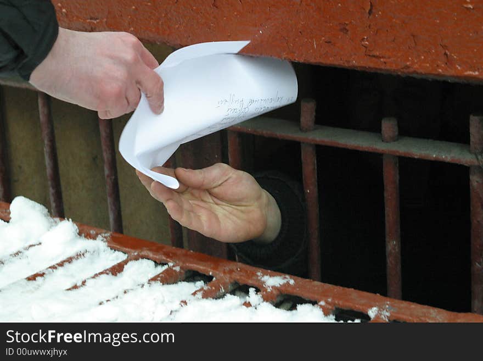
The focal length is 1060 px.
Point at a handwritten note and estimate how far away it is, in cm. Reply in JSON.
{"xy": [205, 100], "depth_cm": 128.9}
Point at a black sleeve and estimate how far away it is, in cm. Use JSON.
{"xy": [288, 233], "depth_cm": 152.9}
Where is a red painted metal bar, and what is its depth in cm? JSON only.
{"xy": [359, 141], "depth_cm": 143.9}
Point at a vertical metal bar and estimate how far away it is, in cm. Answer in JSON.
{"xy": [310, 189], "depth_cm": 151.2}
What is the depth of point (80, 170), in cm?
187.7
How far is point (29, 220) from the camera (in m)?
1.428
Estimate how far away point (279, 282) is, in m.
1.257
